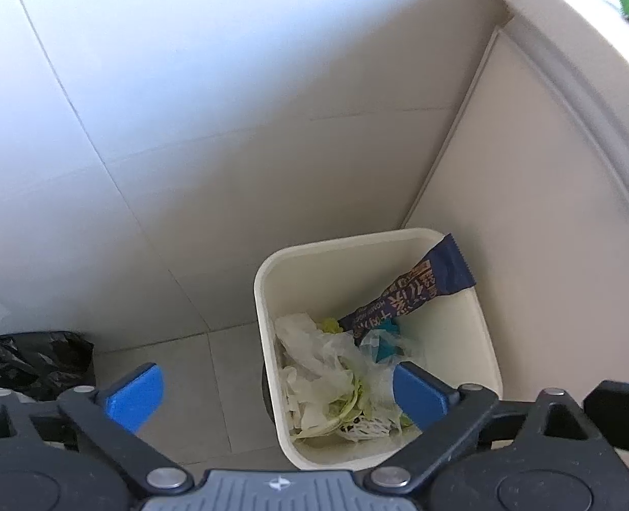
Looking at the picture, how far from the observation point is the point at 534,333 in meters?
0.272

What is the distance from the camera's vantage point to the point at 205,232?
386mm

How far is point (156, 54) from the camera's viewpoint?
19.7 cm

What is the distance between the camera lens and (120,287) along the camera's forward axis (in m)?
0.434

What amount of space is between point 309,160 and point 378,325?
19.5 cm

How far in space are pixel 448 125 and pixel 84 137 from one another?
1.038 ft

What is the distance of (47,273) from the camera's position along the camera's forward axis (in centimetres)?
35.4

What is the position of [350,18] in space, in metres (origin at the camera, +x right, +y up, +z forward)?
(0.027, 0.160, 0.216)

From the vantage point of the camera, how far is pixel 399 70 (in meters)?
0.267

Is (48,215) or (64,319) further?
(64,319)

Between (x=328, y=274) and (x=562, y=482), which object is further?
(x=328, y=274)

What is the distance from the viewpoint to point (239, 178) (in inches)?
12.92

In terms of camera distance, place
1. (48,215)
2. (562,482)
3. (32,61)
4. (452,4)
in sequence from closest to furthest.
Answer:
1. (562,482)
2. (32,61)
3. (452,4)
4. (48,215)

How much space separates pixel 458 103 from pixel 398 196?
139 mm

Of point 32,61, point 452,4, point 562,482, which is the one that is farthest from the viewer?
point 452,4

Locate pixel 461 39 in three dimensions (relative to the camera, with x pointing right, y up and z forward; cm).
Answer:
(11.9, 17.2, 24.6)

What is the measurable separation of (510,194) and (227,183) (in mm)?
245

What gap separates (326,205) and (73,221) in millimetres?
262

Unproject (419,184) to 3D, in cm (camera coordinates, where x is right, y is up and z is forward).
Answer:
(11.9, 8.0, 40.8)

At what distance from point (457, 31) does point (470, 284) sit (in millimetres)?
213

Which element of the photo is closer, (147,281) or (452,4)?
(452,4)

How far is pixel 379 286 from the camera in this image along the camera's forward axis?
41.6 cm

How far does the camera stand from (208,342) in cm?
67.1
